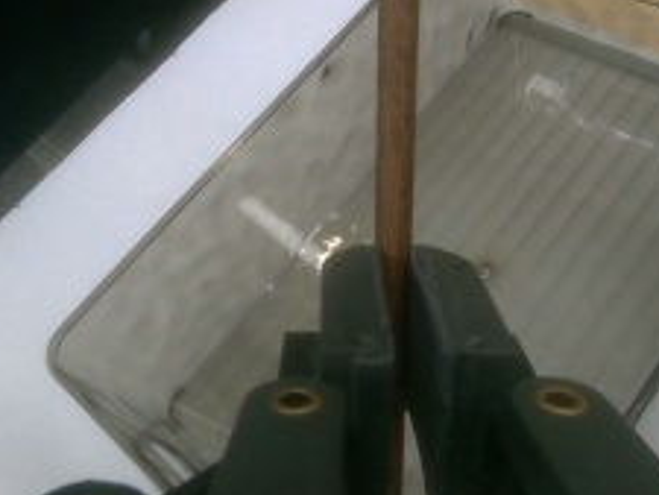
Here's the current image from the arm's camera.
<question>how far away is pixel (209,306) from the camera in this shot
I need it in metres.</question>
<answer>0.260 m.</answer>
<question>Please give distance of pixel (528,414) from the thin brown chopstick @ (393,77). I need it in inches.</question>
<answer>1.8 in.</answer>
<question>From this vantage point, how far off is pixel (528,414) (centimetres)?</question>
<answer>6.6 cm.</answer>
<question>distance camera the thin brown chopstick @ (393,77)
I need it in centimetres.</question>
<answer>8.5 cm.</answer>
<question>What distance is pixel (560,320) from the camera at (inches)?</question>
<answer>9.4 in.</answer>
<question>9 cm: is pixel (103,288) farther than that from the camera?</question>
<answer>Yes.</answer>
